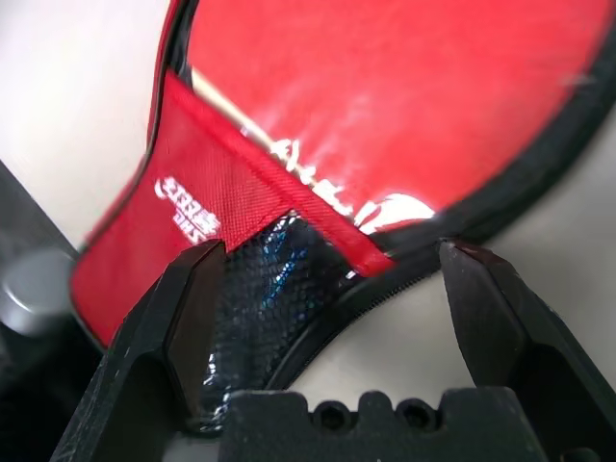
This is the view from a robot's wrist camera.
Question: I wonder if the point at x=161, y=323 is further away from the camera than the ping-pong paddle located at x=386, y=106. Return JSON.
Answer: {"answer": false}

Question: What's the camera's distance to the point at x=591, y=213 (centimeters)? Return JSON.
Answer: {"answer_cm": 13.5}

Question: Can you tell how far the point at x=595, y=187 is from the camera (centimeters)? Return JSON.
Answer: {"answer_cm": 13.4}

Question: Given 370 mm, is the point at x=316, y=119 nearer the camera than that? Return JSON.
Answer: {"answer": true}

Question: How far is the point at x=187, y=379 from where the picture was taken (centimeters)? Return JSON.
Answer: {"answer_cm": 8.2}

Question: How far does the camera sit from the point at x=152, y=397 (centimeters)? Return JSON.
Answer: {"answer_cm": 7.5}

